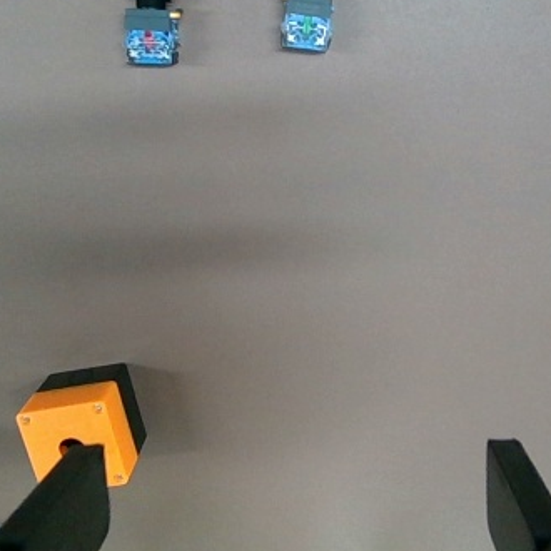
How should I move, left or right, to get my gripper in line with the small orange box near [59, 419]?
Easy: left.

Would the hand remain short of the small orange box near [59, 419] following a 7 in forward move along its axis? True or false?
True.

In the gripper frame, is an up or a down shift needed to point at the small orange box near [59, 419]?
Shift down.

